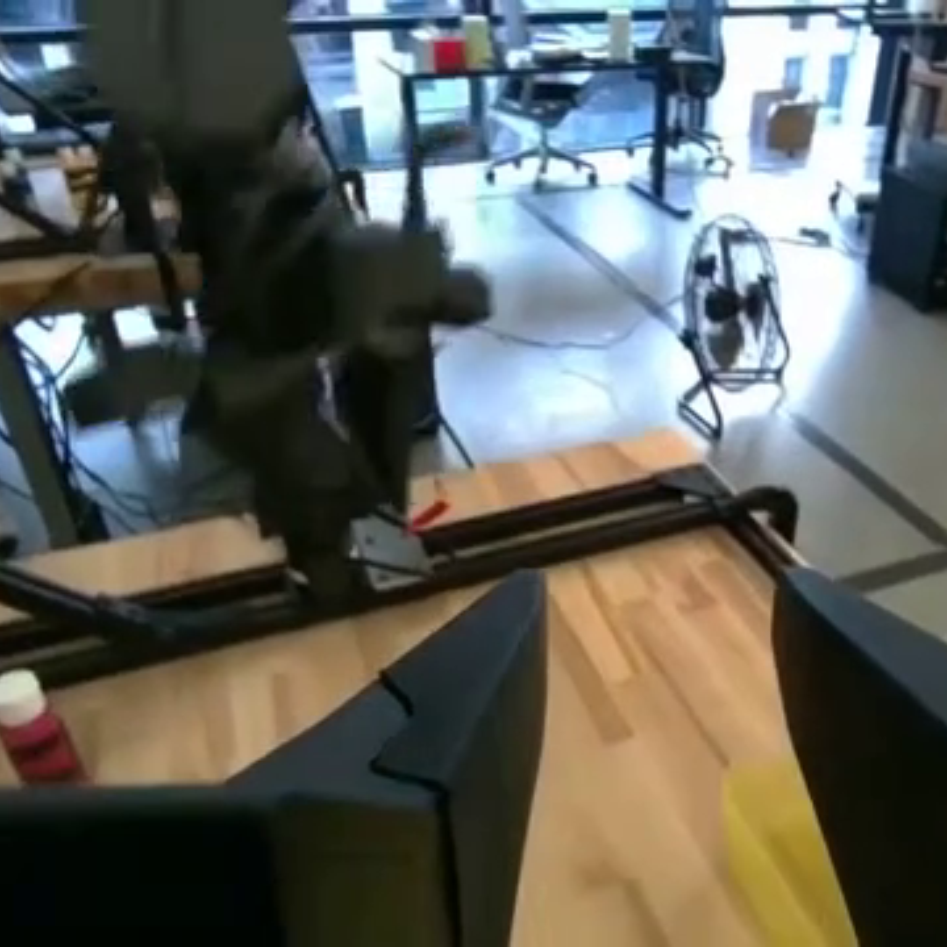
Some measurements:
Is the yellow tray located at [787, 893] located at the right of the gripper, in this picture?
Answer: Yes.
Is the yellow tray located at [787, 893] beyond where the jaws end up after a 20 in advance along their pointing direction?
Answer: No.
in gripper-cam coordinates, is the yellow tray located at [787, 893] an up move or a down move?
Answer: Down.
